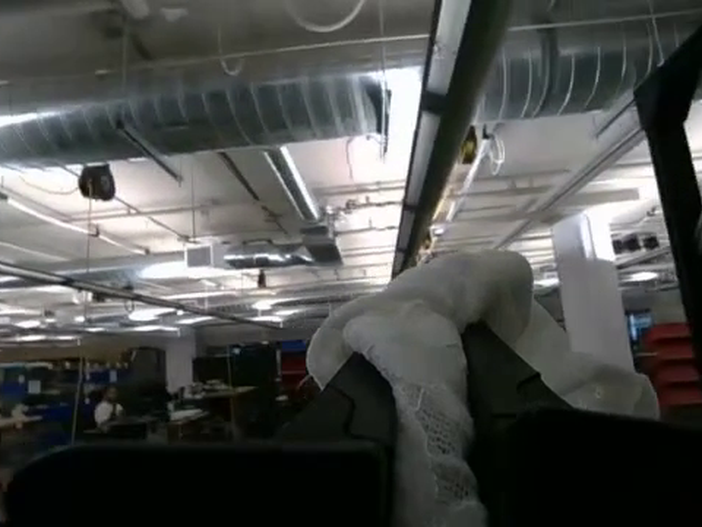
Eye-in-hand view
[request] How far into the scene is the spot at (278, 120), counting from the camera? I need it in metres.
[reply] The camera is 2.597 metres from the spot at (278, 120).
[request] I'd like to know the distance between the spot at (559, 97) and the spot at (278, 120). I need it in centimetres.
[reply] Looks like 155.9 centimetres.
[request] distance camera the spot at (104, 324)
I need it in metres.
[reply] Looks like 5.549 metres.
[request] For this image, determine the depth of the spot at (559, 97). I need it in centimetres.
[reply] Roughly 261.5 centimetres from the viewpoint.
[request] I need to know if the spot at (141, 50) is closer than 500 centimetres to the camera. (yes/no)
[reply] Yes
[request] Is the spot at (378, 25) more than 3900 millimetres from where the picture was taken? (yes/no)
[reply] No
